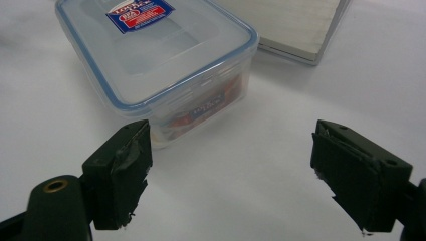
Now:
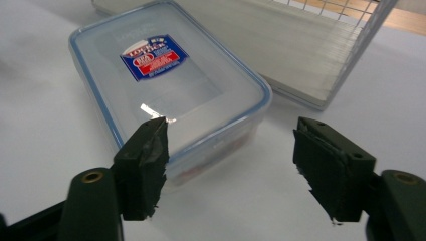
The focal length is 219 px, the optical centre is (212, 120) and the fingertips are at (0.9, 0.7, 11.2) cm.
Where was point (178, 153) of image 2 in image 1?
[163, 91]
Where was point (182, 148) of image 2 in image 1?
[169, 87]
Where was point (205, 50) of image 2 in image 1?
[190, 2]
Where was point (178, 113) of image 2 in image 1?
[164, 58]
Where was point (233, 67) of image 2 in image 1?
[219, 15]
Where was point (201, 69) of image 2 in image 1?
[187, 19]
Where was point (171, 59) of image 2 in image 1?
[157, 13]
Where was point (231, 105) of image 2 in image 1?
[218, 47]
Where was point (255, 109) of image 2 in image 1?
[243, 49]
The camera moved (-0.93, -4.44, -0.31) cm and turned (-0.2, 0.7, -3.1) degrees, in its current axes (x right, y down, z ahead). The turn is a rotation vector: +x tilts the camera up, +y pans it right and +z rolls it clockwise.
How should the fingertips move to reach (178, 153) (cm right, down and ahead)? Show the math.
Match in image 1: (163, 91)
Lens distortion: small
Without the rotation = (163, 91) rotated by (0.2, -0.7, 3.1) degrees = (162, 87)
Disparity in y = 87 - 153 = -66 px
Pixels from centre = 87 - 120 = -33 px
Depth = (focal length × move down - pixels from centre × move ahead) / disparity = (219 × (-4.44) - (-33) × (-0.31)) / (-66) = (-972.36 - 10.23) / (-66) = -982.59 / (-66) = 14.9 cm
Right of the camera = (x - centre x) × depth / focal length = (178 - 212) × 14.9 / 219 = -2.3 cm
Down from the camera = (y - centre y) × depth / focal length = (153 - 120) × 14.9 / 219 = 2.2 cm
Offset = (right, down, depth) - fingertips = (-2.3, 2.2, 14.9) - (0.9, 0.7, 11.2) = (-3.2, 1.5, 3.7) cm
Would closing now pinch that exact spot? no
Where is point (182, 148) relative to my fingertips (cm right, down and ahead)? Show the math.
Match in image 1: (169, 87)
Lens distortion: small
Without the rotation = (169, 87) rotated by (0.2, -0.7, 3.1) degrees = (168, 84)
Disparity in y = 84 - 148 = -64 px
Pixels from centre = 84 - 120 = -36 px
Depth = (focal length × move down - pixels from centre × move ahead) / disparity = (219 × (-4.44) - (-36) × (-0.31)) / (-64) = (-972.36 - 11.16) / (-64) = -983.52 / (-64) = 15.4 cm
Right of the camera = (x - centre x) × depth / focal length = (182 - 212) × 15.4 / 219 = -2.1 cm
Down from the camera = (y - centre y) × depth / focal length = (148 - 120) × 15.4 / 219 = 2.0 cm
Offset = (right, down, depth) - fingertips = (-2.1, 2.0, 15.4) - (0.9, 0.7, 11.2) = (-3.0, 1.3, 4.2) cm
Would closing now pinch that exact spot? no
